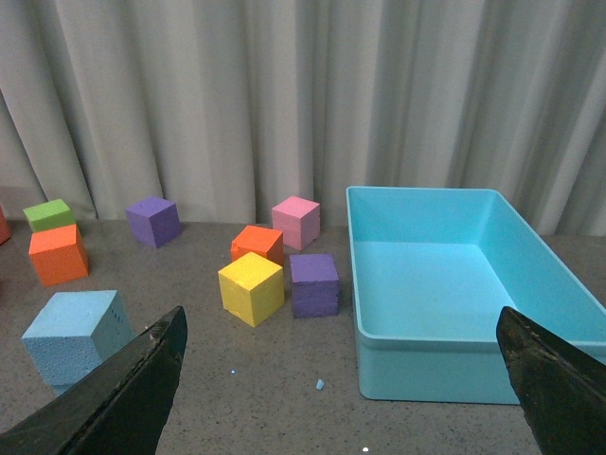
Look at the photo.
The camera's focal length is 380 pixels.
Camera-to-spot at pixel (324, 107) range in centimetres? Tell me briefly.
Maybe 64.0 cm.
What distance is the spot at pixel (554, 426) from the camera at in centimetres? Tell me briefly.
7.9 cm from the camera.
The spot at pixel (321, 163) is how far from the spot at pixel (271, 437) in centimetres? Tell me briefly.
I'd say 46.7 cm.
Quick one: the spot at pixel (389, 191) nearer the lens than the spot at pixel (271, 437)?
Nope
Could you estimate how far the spot at pixel (321, 163) is from the camera in centimetres? Tell me briefly.
Around 68.9 cm.
What's the camera's distance to the spot at pixel (33, 239) in centimetres? Tell me briefly.
I'd estimate 54.5 cm.
From the spot at pixel (324, 107), how far is the spot at pixel (33, 239) in centimetres? Tell me briefly.
Roughly 49.2 cm in a straight line.
